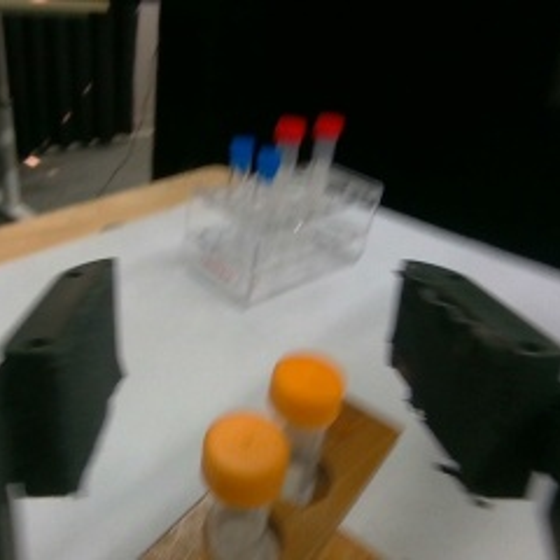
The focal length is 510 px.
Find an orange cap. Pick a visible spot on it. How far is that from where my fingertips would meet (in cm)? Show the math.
Where the fingertips would meet: pixel (252, 314), depth ≈ 11.4 cm
Orange cap: pixel (246, 446), depth ≈ 12.1 cm
Ahead = object depth - fingertip depth = 12.1 - 11.4 = 0.7 cm
Right of the fingertips ≈ -0.1 cm
Down from the fingertips ≈ 3.2 cm
Total distance = √(ahead² + right² + down²) = √(0.7² + (-0.1)² + 3.2²) = 3.3 cm
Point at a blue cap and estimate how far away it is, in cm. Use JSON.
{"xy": [269, 157], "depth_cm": 35.3}
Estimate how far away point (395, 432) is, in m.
0.185
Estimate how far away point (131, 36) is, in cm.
246.4
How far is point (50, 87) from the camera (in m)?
2.254
